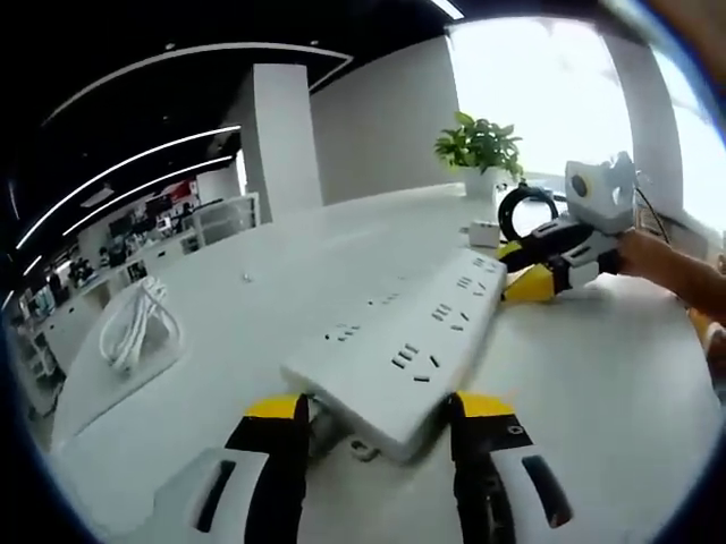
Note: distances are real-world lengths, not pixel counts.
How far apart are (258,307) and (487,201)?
0.752 m

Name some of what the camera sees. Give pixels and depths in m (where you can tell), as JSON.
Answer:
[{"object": "long white power strip", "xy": [397, 341], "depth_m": 0.120}, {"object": "small white charger block", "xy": [484, 234], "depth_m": 0.318}, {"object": "white desk", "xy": [613, 385]}, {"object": "coiled white cable", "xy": [136, 323]}, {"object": "potted plant", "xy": [481, 147], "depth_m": 0.700}]

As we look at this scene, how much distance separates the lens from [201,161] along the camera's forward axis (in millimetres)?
3391

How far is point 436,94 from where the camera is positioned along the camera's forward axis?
1.752m

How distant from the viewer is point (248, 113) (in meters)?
1.768

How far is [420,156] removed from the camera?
2.188m

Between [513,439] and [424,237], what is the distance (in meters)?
0.354

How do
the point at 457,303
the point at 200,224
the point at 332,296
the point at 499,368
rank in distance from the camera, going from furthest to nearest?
the point at 200,224 > the point at 332,296 > the point at 457,303 > the point at 499,368

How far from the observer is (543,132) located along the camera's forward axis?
4.402 ft

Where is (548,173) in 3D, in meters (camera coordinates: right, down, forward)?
(1.509, -0.955, 1.501)

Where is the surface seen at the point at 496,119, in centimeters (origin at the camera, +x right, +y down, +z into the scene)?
(111.2, -149.9, 158.6)

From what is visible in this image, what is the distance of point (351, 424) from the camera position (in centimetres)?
9.3

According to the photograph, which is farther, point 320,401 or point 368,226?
point 368,226

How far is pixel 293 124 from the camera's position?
6.489ft

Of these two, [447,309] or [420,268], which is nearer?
[447,309]

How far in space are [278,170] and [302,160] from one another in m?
0.292

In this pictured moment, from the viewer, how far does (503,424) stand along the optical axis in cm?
7.1

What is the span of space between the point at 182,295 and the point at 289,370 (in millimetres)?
334
